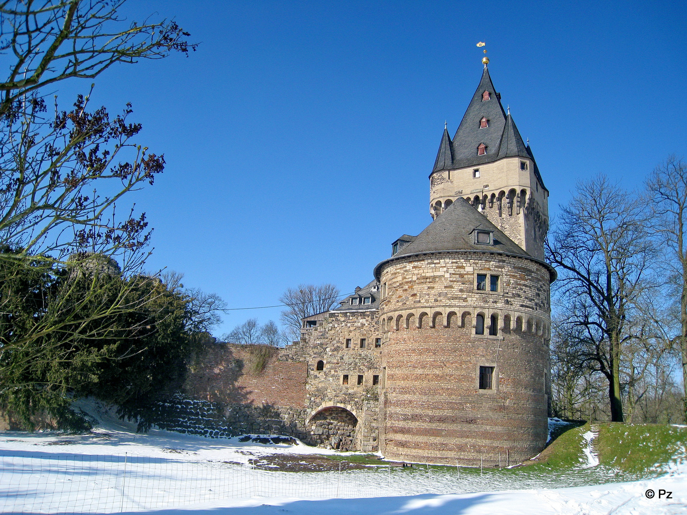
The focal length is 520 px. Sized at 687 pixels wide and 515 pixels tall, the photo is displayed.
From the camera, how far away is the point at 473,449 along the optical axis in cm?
1858

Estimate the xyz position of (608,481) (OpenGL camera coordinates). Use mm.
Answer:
(8152, -6878, -16062)

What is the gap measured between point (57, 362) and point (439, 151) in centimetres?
2396

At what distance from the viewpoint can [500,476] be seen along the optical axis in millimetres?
16516

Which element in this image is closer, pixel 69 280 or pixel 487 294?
pixel 69 280

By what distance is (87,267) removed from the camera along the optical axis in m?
9.15

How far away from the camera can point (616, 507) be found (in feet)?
35.6

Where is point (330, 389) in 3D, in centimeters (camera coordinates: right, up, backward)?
(-64, -642, -2538)

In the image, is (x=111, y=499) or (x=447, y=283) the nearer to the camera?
(x=111, y=499)

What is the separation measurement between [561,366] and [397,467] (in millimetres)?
17525

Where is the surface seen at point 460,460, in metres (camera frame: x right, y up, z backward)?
(4.14, -7.18, -18.47)

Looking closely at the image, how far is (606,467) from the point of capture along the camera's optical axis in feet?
59.8

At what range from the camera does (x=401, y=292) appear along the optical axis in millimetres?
21234

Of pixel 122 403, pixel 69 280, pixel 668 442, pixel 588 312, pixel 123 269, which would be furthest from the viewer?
pixel 588 312

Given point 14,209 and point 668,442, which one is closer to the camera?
point 14,209

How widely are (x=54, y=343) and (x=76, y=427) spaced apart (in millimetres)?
10832

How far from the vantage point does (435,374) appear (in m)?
19.5

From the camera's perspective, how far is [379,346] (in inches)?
995

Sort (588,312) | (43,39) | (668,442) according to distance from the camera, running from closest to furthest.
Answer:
(43,39), (668,442), (588,312)

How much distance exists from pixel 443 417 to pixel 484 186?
49.0 ft

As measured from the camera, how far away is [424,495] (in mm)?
11750

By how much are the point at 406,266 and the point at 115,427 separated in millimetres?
14034

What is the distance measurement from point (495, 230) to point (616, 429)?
29.3 feet
